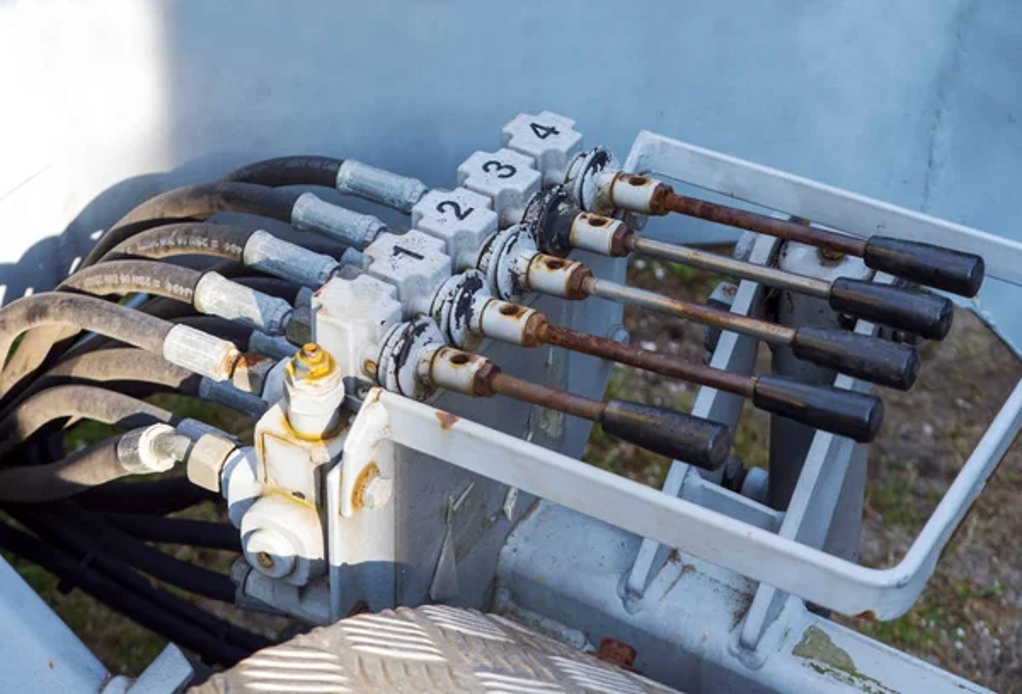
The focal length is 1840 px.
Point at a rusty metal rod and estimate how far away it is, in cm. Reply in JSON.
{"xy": [753, 387], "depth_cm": 107.4}
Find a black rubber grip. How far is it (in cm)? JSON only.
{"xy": [821, 406], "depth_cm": 105.1}
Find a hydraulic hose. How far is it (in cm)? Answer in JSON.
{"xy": [196, 210], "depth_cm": 138.7}
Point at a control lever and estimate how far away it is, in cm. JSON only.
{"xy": [486, 379], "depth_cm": 110.8}
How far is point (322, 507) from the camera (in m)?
1.118
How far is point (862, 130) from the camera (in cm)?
172.3
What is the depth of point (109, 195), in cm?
156.4
